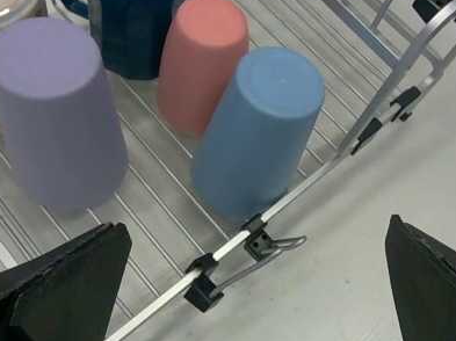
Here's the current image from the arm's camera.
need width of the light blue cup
Approximately 6.6 cm.
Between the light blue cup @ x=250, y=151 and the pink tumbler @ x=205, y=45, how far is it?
Approximately 8.3 cm.
